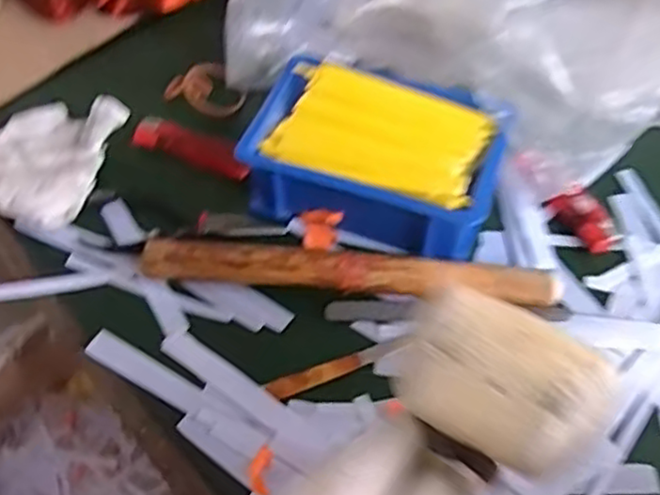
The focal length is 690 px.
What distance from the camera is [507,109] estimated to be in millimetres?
410

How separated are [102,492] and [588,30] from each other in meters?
0.852

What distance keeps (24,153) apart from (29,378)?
0.657m

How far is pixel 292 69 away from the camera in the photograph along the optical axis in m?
0.443

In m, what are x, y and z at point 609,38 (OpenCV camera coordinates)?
(0.181, -0.135, 0.466)

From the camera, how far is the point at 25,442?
38.66 inches

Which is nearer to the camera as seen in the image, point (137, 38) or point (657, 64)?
point (657, 64)

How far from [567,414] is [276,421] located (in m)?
0.180

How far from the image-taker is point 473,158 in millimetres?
407

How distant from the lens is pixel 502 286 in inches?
15.29

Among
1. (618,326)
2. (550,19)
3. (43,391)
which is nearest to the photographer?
(618,326)

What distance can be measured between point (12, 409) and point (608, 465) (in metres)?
0.901

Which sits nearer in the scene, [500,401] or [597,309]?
[500,401]

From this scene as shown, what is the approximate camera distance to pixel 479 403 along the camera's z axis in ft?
0.735

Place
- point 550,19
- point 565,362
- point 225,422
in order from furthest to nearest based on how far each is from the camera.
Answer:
point 550,19 > point 225,422 > point 565,362

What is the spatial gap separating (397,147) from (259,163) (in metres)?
0.082

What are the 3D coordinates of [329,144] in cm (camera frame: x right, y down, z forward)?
(-0.1, -6.1, 41.4)

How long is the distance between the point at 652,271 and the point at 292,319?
0.700 feet

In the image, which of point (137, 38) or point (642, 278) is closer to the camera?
point (642, 278)

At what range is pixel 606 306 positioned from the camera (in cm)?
40.5

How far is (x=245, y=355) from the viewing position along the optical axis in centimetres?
38.8

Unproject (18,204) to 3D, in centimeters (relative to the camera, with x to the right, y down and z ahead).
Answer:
(-19.4, -2.7, 41.9)

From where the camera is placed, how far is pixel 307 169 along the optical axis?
403 mm
